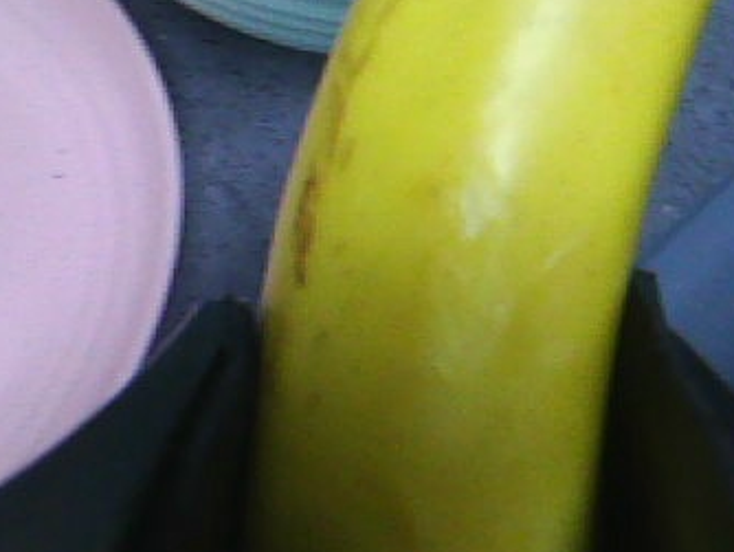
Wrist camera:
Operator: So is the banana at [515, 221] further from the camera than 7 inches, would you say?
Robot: Nope
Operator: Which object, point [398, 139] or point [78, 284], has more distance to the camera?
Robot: point [78, 284]
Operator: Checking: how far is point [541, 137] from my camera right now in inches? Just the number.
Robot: 4.1
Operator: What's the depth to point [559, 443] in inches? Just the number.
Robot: 4.3
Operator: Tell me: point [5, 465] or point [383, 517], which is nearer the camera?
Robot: point [383, 517]
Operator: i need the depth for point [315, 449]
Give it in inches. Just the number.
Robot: 4.3
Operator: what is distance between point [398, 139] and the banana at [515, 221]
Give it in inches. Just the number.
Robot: 0.6
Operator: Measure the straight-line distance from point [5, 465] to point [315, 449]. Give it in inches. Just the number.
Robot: 6.2
